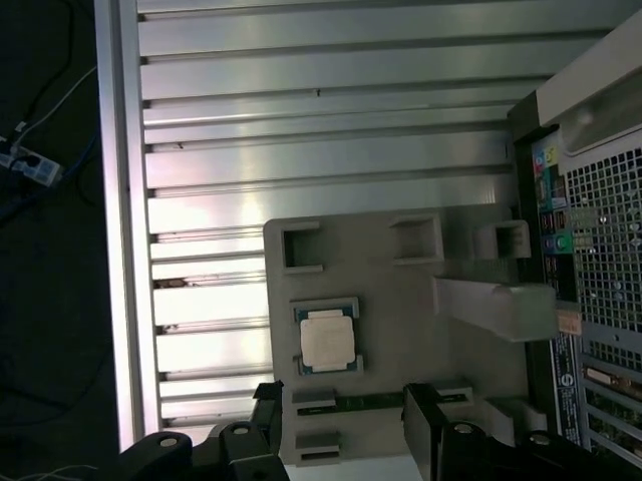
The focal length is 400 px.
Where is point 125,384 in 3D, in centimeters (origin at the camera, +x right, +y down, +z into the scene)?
(-16.6, 11.8, 33.4)

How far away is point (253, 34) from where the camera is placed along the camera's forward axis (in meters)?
0.351

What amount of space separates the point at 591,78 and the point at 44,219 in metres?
1.306

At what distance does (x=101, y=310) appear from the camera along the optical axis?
1.124 meters

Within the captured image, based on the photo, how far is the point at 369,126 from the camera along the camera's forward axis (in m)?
0.351

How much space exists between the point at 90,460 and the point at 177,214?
1132 mm

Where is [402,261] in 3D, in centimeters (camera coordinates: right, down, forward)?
(6.3, 1.2, 30.8)

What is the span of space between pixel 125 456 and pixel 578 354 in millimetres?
337

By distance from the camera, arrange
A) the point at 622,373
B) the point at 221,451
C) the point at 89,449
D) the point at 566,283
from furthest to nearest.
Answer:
1. the point at 89,449
2. the point at 566,283
3. the point at 622,373
4. the point at 221,451

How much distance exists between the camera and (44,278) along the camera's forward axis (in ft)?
3.680

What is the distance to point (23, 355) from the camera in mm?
1116

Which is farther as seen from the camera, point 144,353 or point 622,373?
point 144,353

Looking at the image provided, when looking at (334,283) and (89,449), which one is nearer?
(334,283)

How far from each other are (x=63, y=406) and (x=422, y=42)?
4.236 feet

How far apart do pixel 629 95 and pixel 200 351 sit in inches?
13.90

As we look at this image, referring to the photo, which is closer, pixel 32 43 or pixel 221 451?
pixel 221 451

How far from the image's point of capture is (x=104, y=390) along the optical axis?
111.7 cm

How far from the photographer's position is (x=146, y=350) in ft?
1.103

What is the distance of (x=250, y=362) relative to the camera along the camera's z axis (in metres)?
0.340

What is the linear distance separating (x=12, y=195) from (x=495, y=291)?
4.316ft

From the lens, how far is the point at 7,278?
1.118 meters

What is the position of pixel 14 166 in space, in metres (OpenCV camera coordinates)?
(-0.848, -0.218, 1.085)

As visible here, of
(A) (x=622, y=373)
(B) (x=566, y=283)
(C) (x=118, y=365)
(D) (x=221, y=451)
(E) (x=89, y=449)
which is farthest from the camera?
(E) (x=89, y=449)
